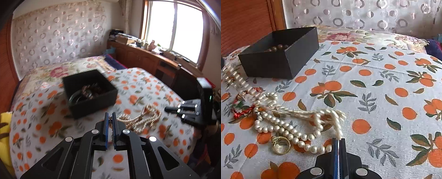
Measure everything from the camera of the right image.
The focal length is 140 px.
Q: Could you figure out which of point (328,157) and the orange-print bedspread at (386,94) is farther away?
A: The orange-print bedspread at (386,94).
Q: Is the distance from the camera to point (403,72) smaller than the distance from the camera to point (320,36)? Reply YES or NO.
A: YES.
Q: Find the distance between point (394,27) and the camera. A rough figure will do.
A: 70 inches.
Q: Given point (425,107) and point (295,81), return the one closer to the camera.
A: Point (425,107).
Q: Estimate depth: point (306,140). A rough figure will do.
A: 6 inches.
